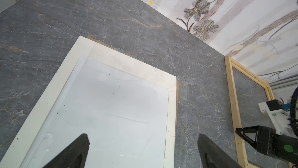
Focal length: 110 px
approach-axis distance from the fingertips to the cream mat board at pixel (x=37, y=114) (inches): 3
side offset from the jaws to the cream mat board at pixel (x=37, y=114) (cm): left: 19
